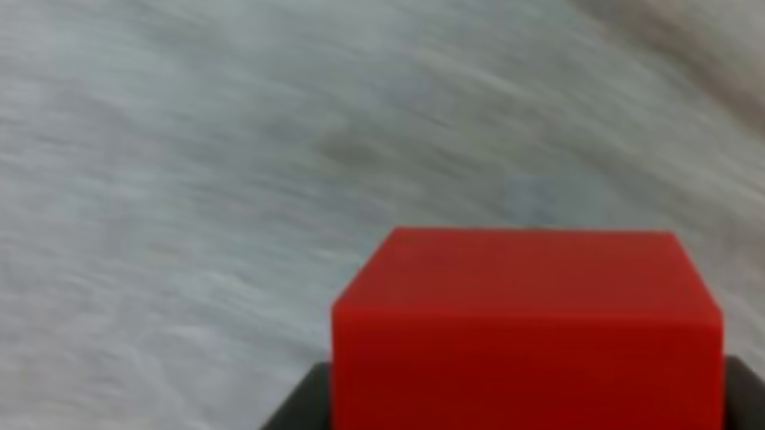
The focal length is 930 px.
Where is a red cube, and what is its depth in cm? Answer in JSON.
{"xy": [524, 373], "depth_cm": 9.4}
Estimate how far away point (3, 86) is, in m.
0.225
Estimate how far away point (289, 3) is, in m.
0.227
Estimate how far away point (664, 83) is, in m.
0.234
